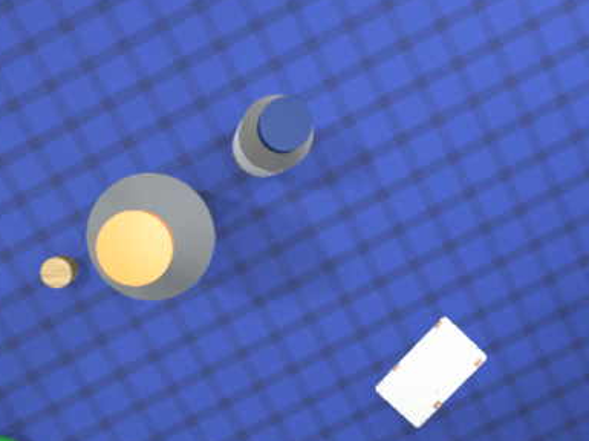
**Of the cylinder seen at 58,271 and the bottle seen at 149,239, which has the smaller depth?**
The closer one is the bottle.

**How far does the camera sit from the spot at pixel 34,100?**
Close to 350mm.

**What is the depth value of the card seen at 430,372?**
Looks like 420mm.

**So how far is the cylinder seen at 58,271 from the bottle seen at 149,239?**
They're about 201mm apart.

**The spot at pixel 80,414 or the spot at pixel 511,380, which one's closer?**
That's the spot at pixel 80,414.

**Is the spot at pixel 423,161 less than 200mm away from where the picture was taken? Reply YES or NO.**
NO

